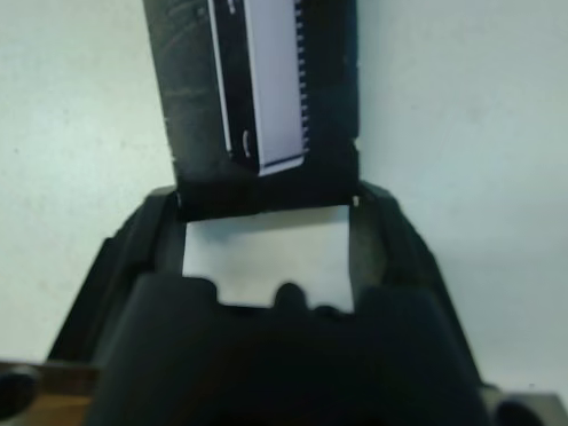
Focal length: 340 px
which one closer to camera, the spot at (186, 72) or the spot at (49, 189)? The spot at (186, 72)
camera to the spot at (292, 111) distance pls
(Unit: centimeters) Approx. 10.2cm
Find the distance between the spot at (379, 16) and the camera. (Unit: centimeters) Approx. 13.1cm
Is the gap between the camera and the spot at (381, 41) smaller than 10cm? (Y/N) N
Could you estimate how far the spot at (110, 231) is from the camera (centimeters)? Approx. 12.6cm
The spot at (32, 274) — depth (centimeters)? Approx. 12.2cm
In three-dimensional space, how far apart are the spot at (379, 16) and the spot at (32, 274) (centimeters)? Approx. 16.4cm
